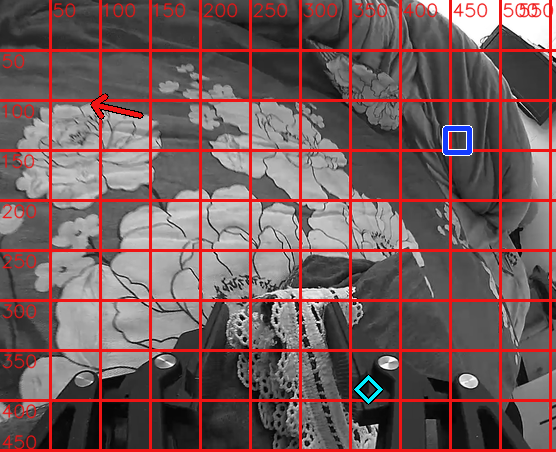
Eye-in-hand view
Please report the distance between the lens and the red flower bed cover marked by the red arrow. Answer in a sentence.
The camera is 17.6 centimeters from the red flower bed cover marked by the red arrow.
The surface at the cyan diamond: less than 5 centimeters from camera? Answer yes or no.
no
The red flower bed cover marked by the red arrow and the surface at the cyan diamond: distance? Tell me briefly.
approx 25.5 centimeters
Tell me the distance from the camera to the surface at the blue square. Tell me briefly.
48.1 centimeters from the camera.
